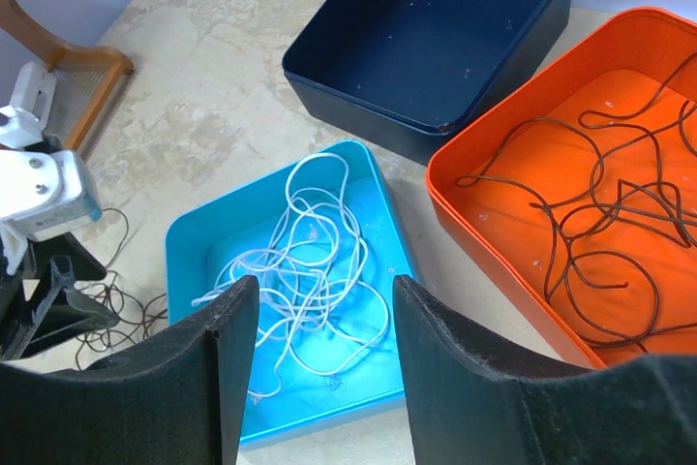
**What distance lies between the light-blue tray at (226, 228) and the tips of the gripper?**
~24.8 cm

**What is the distance that the fingertips are from the orange tray at (604, 77)?**
~30.1 cm

